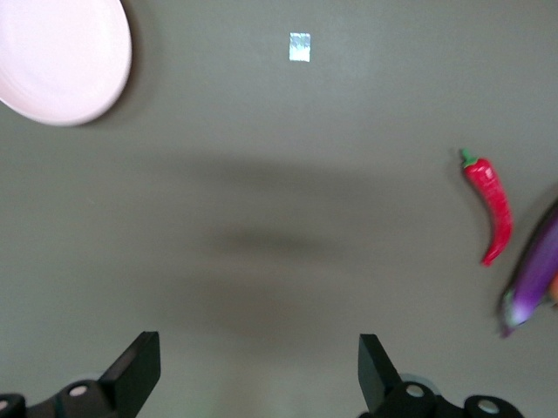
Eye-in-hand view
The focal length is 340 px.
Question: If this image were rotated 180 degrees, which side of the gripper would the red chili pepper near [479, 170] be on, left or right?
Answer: left

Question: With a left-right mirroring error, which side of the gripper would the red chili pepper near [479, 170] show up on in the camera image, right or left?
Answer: left

